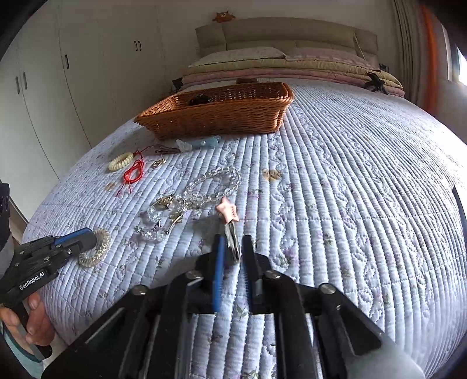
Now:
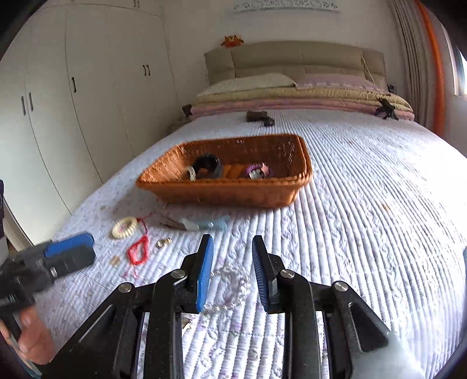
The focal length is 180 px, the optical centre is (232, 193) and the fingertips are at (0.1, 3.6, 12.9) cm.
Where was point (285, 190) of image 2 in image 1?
[269, 111]
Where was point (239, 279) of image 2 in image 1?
[230, 177]
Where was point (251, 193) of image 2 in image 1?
[239, 115]
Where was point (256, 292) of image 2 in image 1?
[246, 185]
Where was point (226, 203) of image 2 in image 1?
[217, 131]
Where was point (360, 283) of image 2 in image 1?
[348, 182]
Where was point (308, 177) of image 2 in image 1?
[289, 98]
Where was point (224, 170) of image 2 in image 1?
[215, 102]
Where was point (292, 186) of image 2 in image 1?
[275, 105]
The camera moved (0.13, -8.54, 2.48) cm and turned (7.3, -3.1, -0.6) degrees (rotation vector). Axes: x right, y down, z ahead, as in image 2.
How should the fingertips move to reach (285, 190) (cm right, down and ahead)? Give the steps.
Match in image 1: (269, 111)
Lens distortion: too large to triangulate
Depth ≈ 21.5 cm
Right of the camera = (x − centre x) × depth / focal length = (285 − 232) × 21.5 / 180 = 6.3 cm
Down from the camera = (y − centre y) × depth / focal length = (190 − 193) × 21.5 / 180 = -0.4 cm
Offset = (right, down, depth) − fingertips = (6.3, -0.4, 21.5) − (0.1, 3.6, 12.9) = (6.2, -4.0, 8.6) cm
Is that point where the fingertips would close? no
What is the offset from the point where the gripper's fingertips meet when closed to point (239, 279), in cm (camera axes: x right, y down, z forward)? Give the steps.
Match in image 1: (230, 177)
Lens distortion: too large to triangulate
Depth ≈ 17.9 cm
Right of the camera ≈ 0.8 cm
Down from the camera ≈ 9.2 cm
Offset = (right, down, depth) − fingertips = (0.8, 9.2, 17.9) − (0.1, 3.6, 12.9) = (0.7, 5.6, 5.0) cm
Is that point where the fingertips would close? no
